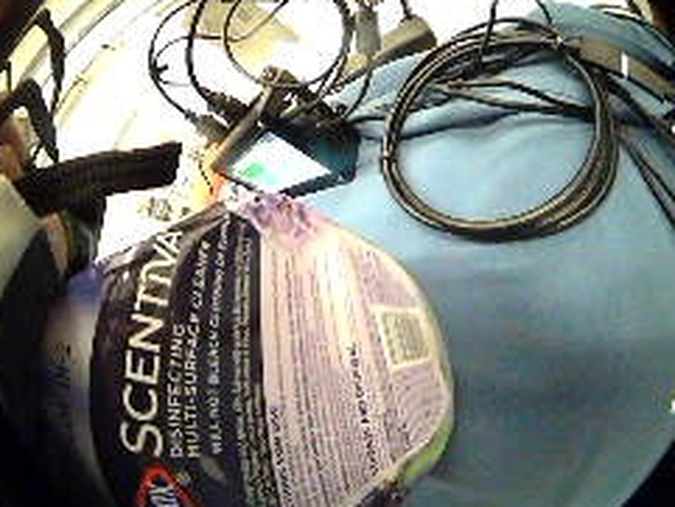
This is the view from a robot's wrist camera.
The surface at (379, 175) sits 5.8 in from the camera.
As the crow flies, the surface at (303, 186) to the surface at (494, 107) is 6.5 in.
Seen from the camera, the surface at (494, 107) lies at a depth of 3.5 in.
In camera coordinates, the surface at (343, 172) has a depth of 6.6 in.
